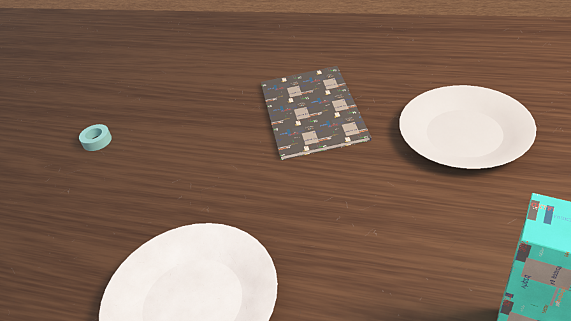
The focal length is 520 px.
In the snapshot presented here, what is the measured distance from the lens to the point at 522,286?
497 mm

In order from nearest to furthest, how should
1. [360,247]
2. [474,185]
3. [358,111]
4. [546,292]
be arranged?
1. [546,292]
2. [360,247]
3. [474,185]
4. [358,111]

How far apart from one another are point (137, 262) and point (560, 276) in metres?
0.531

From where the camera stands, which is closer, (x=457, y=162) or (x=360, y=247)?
(x=360, y=247)

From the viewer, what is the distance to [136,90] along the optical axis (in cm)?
109.5

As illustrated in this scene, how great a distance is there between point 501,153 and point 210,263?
47.6 cm

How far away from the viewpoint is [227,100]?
3.363ft

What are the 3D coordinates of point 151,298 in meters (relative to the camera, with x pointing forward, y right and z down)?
(0.705, -0.182, 0.187)

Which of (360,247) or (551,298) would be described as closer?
(551,298)

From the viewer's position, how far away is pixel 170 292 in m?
0.708

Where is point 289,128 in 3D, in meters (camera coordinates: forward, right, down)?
(0.922, 0.007, -0.056)

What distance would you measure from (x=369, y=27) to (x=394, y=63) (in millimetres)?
156

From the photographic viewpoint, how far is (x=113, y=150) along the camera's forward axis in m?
0.957

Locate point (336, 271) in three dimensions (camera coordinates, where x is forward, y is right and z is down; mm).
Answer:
(704, 69, 150)

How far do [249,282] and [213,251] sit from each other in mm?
79

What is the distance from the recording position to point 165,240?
0.756m

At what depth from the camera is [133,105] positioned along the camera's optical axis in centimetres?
105.6

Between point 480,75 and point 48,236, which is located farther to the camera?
point 480,75

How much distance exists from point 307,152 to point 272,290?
283 mm

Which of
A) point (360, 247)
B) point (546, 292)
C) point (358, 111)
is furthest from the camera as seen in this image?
point (358, 111)

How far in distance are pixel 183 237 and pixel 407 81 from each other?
523 mm

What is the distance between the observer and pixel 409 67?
1029 millimetres

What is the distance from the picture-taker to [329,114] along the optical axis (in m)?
0.936
